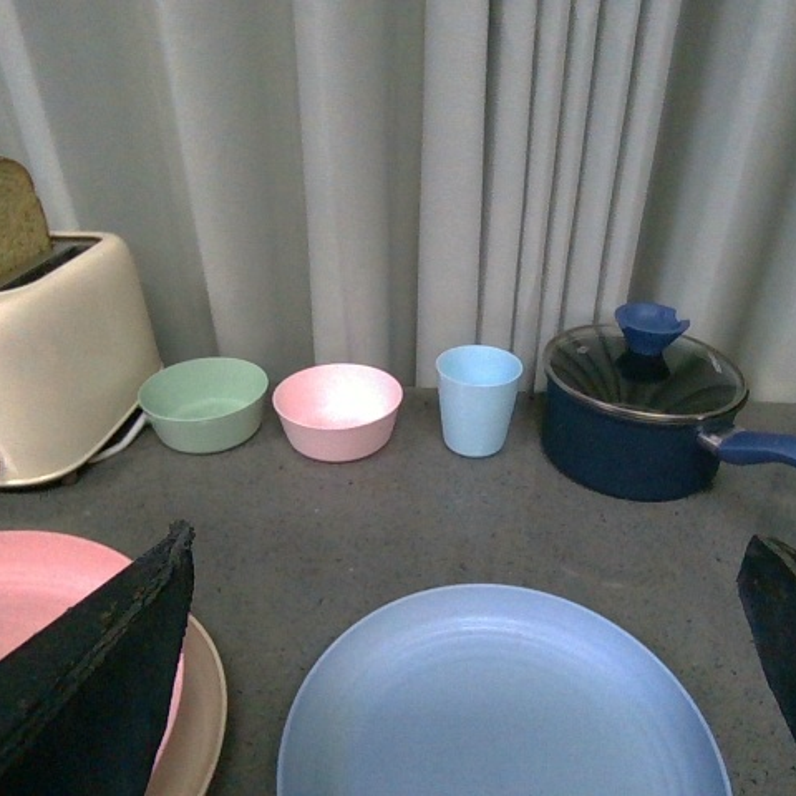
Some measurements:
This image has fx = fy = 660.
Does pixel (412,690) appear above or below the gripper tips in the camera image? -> Below.
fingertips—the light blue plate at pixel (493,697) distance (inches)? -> About 12.5 inches.
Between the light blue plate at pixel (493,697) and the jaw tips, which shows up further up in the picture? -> The jaw tips.
